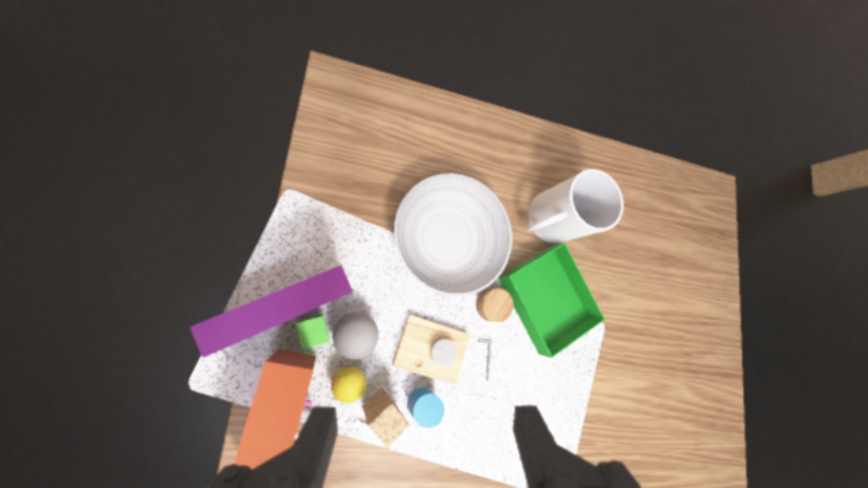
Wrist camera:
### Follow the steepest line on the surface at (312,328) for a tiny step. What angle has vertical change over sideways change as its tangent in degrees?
around 1 deg

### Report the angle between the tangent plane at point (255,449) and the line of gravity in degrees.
around 90 deg

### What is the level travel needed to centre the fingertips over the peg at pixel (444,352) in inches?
around 4.7 inches

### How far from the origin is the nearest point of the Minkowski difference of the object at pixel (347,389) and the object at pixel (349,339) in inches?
around 0.4 inches

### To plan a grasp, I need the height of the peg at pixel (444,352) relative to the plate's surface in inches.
around 0.6 inches

